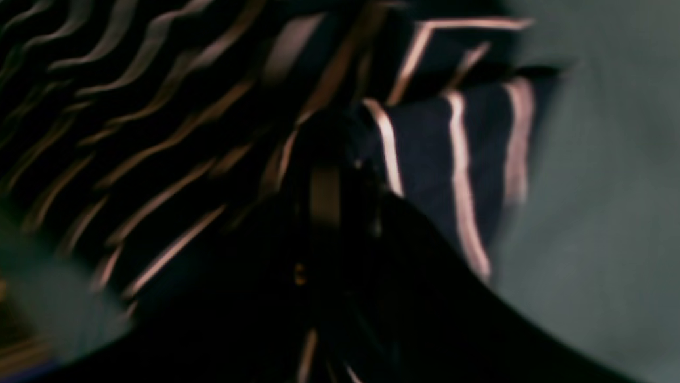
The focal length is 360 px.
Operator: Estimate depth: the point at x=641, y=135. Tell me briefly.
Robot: Estimated at 21.3cm.
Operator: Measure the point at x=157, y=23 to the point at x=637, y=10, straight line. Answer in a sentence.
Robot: I get 29.1cm.
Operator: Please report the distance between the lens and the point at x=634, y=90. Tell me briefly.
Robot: Depth: 21.5cm.
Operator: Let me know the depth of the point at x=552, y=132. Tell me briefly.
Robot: Depth: 21.5cm.
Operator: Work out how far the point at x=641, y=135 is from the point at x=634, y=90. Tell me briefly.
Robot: Around 2.8cm, point to point.
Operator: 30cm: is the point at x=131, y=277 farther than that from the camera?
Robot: Nope.
